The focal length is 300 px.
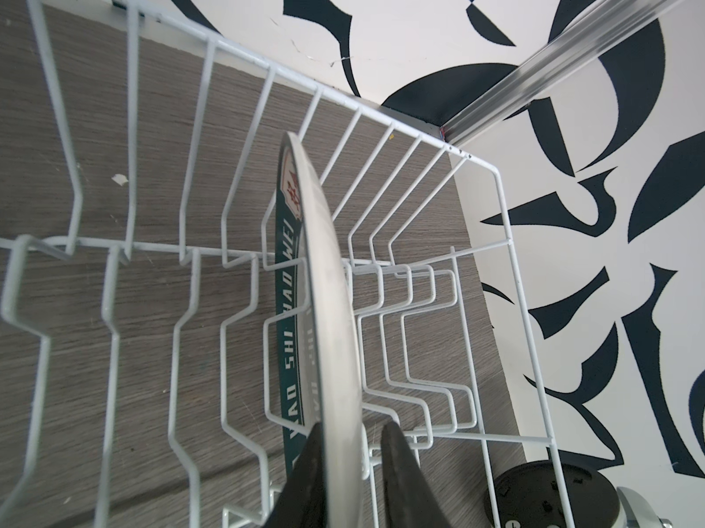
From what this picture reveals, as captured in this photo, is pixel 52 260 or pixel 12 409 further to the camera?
pixel 52 260

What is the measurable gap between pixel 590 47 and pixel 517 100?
0.09m

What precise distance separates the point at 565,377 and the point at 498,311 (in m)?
0.12

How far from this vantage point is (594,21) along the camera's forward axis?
0.34 m

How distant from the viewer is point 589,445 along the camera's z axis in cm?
38.4

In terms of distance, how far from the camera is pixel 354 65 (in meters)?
0.34

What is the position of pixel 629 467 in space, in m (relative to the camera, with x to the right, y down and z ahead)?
(0.343, 0.234, 0.353)

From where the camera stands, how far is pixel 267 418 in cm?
20.4

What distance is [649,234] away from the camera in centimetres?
32.8

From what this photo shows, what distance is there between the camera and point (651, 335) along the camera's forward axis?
0.33 metres

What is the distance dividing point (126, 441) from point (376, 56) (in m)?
0.39

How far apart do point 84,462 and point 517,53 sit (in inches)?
21.33

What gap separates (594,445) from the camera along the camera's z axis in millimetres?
380

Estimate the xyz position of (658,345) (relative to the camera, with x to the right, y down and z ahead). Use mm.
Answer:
(352, 87, 327)

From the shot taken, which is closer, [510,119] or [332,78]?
[332,78]

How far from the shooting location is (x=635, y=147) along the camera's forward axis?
0.33 meters

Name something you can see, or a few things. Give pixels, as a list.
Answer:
- tines (262,360)

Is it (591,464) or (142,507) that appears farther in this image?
(591,464)
